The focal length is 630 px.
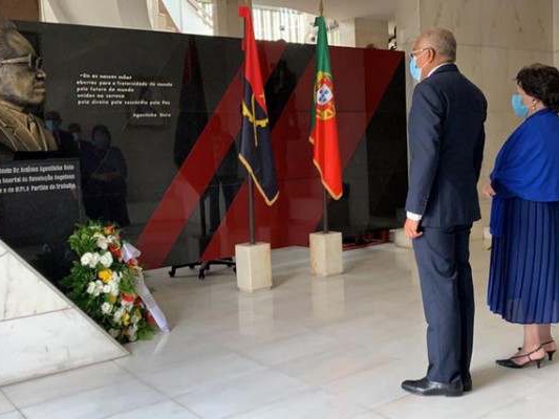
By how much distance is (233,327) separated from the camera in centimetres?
422

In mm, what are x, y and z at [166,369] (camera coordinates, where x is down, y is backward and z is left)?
(878, -3422, 622)

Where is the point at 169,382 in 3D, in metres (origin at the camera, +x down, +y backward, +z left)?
(0.89, -3.21, 0.57)

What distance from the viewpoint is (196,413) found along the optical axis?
2810 millimetres

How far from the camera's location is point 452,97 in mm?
2663

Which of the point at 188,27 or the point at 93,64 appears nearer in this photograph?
the point at 93,64

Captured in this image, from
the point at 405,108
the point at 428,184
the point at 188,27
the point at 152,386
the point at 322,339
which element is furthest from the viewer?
the point at 188,27

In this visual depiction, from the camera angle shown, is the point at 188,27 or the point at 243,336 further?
the point at 188,27

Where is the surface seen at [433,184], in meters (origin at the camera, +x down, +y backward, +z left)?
(-0.11, -2.70, -0.66)

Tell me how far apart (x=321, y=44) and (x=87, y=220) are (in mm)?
2622

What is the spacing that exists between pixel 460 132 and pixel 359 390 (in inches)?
51.2

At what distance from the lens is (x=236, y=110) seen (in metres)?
6.01

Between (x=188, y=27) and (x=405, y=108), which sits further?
(x=188, y=27)

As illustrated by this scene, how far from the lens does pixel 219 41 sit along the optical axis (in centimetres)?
588

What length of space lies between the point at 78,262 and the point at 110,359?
63cm

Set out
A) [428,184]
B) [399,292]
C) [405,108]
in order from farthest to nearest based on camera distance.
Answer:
[405,108]
[399,292]
[428,184]

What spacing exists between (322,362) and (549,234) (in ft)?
4.40

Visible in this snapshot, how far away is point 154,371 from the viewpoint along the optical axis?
339cm

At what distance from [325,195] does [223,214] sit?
100 centimetres

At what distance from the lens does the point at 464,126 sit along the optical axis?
107 inches

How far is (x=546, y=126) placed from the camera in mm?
3017

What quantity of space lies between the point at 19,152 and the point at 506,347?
3.64 m

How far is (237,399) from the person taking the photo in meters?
2.95
